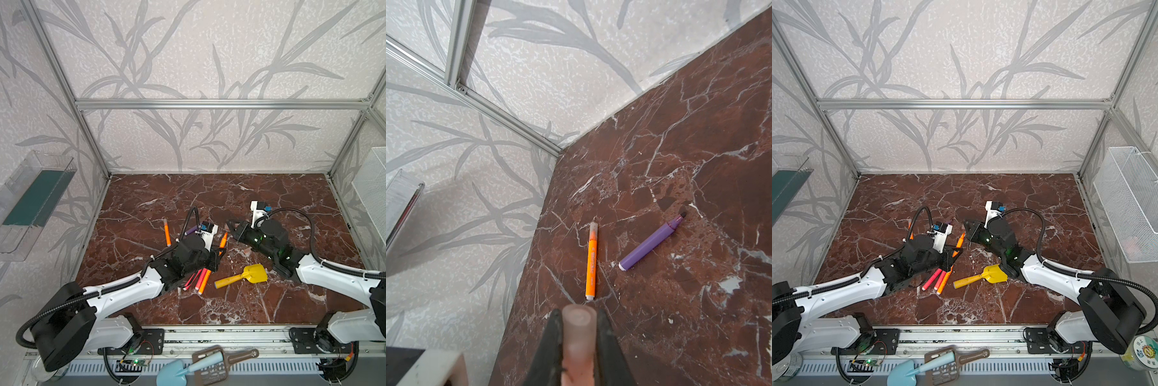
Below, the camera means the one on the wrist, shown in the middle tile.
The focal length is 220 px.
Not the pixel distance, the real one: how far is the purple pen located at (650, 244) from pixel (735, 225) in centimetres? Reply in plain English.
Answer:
Straight-line distance, the purple pen located at (650, 244) to pixel (735, 225): 10.4 cm.
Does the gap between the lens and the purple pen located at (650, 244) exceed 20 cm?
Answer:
Yes.
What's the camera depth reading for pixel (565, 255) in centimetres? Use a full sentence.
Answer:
As far as I can tell, pixel (565, 255) is 49.2 cm from the camera.
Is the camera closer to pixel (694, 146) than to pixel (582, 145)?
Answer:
Yes.
